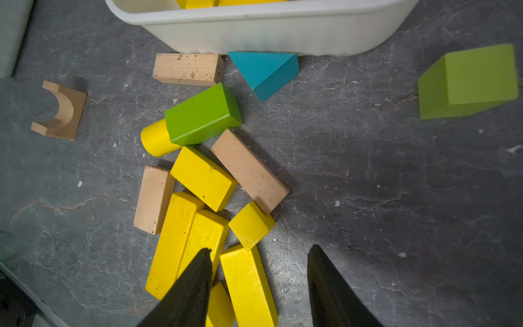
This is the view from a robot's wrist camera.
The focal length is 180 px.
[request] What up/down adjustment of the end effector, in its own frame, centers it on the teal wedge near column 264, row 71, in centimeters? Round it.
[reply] 8 cm up
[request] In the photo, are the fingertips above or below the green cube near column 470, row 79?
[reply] Below
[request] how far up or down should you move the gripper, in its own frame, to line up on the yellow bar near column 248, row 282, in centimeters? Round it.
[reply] 6 cm down
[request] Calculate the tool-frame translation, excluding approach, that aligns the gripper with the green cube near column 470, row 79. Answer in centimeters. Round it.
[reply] 12 cm to the right, 8 cm up
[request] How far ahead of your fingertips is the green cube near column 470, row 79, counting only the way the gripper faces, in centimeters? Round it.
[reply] About 5 cm
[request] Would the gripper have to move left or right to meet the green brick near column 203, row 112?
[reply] Left
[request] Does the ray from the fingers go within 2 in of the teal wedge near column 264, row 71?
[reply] No
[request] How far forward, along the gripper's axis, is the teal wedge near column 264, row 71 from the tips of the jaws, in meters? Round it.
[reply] About 0.09 m
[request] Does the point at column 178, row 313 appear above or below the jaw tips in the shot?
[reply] Below
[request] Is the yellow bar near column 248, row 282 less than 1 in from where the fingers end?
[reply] No
